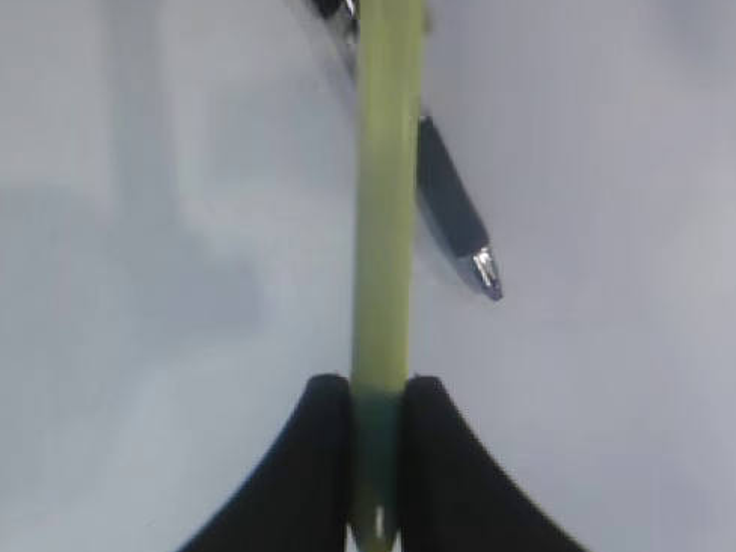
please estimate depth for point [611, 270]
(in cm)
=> 21.7 centimeters.
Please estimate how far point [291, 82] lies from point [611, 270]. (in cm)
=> 10.6 centimeters.
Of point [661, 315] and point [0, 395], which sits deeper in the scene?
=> Point [661, 315].
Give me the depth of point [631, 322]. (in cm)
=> 22.0 centimeters.
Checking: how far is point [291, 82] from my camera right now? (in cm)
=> 19.7 centimeters.
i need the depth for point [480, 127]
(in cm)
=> 20.6 centimeters.
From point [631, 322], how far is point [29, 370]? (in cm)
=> 16.7 centimeters.
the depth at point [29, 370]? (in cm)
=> 19.3 centimeters.
